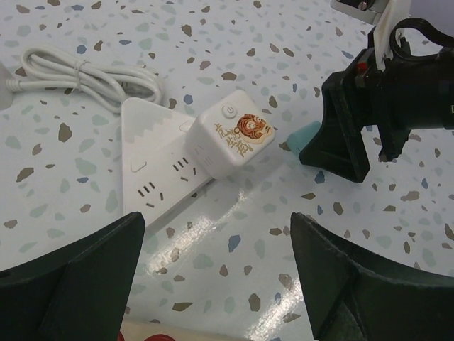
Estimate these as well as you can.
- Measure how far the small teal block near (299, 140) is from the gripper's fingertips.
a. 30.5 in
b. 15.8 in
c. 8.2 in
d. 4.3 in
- c
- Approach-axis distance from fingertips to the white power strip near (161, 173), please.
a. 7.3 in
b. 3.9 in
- b
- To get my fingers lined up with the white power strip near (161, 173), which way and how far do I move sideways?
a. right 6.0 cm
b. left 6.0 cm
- b
